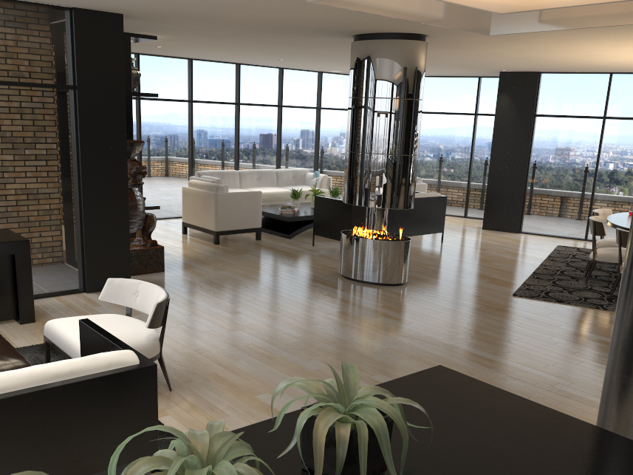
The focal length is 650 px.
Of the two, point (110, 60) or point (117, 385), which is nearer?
point (117, 385)

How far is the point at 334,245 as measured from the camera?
9824 mm

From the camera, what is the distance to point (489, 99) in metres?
12.9

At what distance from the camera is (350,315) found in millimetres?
6325

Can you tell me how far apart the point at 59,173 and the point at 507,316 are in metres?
4.64

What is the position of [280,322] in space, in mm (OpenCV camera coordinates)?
(-335, 787, 5994)

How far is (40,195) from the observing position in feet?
20.7

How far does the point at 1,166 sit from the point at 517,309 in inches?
206

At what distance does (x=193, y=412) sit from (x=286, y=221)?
20.4 feet

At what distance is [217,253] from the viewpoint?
8918 millimetres

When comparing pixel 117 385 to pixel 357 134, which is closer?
pixel 117 385

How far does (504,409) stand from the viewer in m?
1.82

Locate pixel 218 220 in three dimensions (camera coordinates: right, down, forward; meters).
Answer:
(-1.42, -0.24, 9.43)

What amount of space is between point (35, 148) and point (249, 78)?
6.61m

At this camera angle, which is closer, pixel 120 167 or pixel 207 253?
pixel 120 167

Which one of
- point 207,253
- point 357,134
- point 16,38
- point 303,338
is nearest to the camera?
point 303,338

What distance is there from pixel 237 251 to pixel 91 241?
2.74 m

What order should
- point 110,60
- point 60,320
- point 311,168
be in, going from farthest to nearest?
1. point 311,168
2. point 110,60
3. point 60,320

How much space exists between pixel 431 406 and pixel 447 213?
12.0 metres

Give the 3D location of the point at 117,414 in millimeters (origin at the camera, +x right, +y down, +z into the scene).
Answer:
(-874, 775, 2790)

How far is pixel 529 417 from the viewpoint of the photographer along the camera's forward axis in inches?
70.0

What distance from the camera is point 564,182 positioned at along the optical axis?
11338mm

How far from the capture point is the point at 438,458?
153 cm
